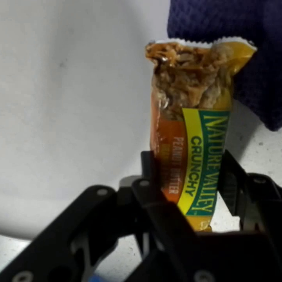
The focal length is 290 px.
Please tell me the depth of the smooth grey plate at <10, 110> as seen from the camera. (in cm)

Relative to the camera, the smooth grey plate at <10, 110> sits at a depth of 20.6 cm.

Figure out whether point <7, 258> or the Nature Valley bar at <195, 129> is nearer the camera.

Comparing the Nature Valley bar at <195, 129> and point <7, 258>, the smaller distance from the camera belongs to the Nature Valley bar at <195, 129>.

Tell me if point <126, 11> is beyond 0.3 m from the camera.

Nope

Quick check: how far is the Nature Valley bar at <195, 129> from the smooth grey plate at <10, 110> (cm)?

Between the Nature Valley bar at <195, 129> and the smooth grey plate at <10, 110>, the distance is 13.9 cm.

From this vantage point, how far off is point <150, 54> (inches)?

From where the picture was taken, point <150, 54> is about 5.3 in away.

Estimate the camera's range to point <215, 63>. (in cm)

Point <215, 63> appears at a camera distance of 13.2 cm.

